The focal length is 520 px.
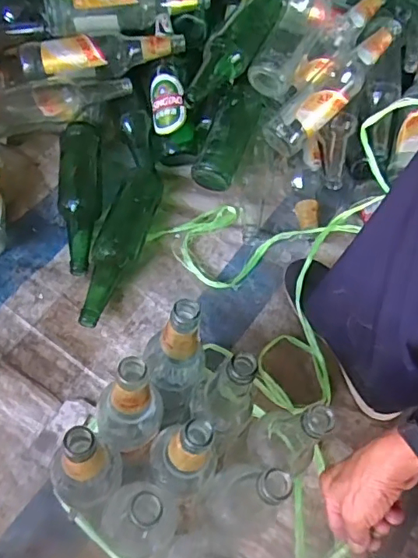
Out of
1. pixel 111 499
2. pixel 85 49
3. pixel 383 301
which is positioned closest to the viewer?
pixel 111 499

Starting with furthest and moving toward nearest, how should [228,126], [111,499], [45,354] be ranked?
[228,126], [45,354], [111,499]

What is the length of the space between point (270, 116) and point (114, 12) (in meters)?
0.303

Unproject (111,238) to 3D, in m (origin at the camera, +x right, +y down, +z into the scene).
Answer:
(-0.140, -0.057, 0.746)

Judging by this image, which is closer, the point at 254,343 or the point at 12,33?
the point at 254,343

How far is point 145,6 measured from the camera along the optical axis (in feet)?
2.820

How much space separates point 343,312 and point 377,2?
1.853ft

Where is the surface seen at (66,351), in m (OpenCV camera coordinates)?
(-0.197, 0.100, 0.712)

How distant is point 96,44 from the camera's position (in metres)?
0.821

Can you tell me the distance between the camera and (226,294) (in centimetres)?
79.1

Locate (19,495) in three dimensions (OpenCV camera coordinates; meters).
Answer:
(-0.227, 0.259, 0.613)

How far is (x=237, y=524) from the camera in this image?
1.595 feet

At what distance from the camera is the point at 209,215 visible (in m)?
0.854

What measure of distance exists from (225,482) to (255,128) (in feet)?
1.968

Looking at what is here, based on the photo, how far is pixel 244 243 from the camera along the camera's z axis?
0.817 m

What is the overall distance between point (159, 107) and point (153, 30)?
0.458 ft

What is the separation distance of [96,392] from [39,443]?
0.313ft

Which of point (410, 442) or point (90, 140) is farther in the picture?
point (90, 140)

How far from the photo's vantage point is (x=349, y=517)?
0.505m

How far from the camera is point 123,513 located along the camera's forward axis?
483 mm

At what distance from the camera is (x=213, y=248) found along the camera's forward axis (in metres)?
0.822

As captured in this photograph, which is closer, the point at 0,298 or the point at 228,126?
the point at 0,298

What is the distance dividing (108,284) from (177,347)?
285mm
